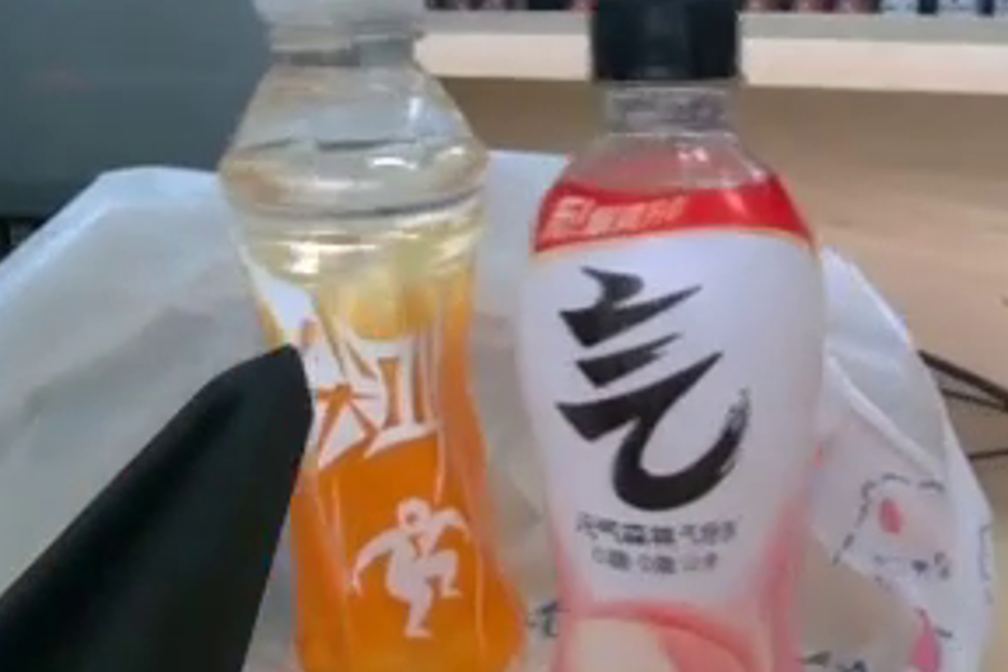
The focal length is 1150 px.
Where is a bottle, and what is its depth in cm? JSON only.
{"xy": [670, 299], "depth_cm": 21.4}
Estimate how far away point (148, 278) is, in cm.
31.8
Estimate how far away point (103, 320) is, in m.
0.31
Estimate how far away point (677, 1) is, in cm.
21.5
